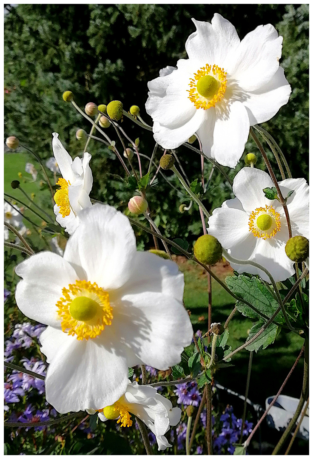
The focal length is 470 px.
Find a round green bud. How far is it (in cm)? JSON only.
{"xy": [208, 250], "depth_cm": 16.9}
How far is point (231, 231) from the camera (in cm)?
22.9
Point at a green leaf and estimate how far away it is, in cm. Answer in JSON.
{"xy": [253, 296], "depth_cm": 22.3}
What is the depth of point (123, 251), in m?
0.16
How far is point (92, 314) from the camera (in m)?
0.17
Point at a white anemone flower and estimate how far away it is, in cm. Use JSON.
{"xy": [103, 310], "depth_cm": 17.0}
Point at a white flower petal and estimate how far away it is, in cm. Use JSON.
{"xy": [102, 246], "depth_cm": 16.6}
